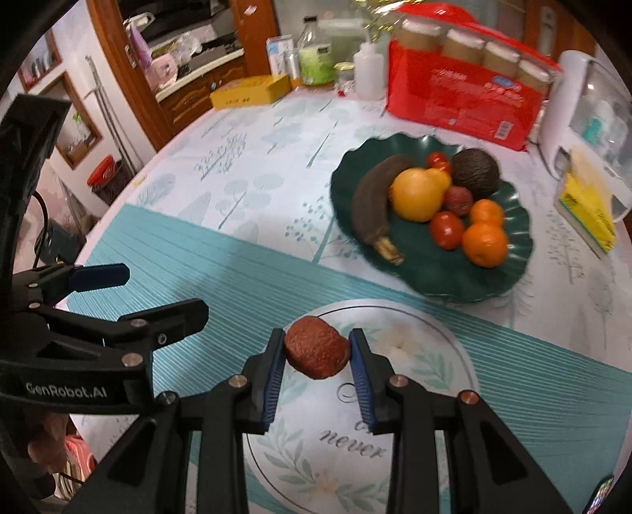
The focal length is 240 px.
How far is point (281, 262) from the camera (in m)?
0.234
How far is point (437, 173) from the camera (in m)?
0.220
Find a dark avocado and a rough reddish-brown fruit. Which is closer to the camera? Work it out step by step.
Dark avocado: at (474, 172), depth ≈ 20.8 cm
Rough reddish-brown fruit: at (316, 352), depth ≈ 9.6 cm
Compare the depths: 9.6 < 20.8
Answer: rough reddish-brown fruit
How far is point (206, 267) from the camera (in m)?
0.243
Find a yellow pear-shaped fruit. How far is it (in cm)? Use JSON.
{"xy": [419, 194], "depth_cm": 20.1}
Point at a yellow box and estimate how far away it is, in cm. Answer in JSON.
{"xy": [249, 93], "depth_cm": 41.7}
